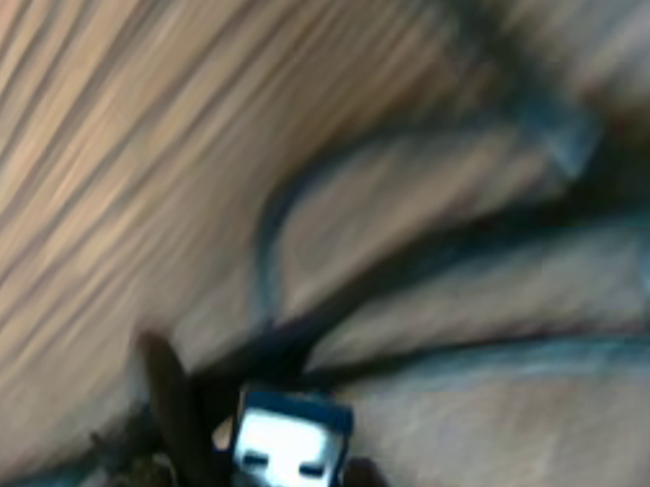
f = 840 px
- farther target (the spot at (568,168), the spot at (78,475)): The spot at (78,475).
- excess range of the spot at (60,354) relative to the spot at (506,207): 2 in.
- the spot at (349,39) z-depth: 4 in.
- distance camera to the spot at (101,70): 5 in.
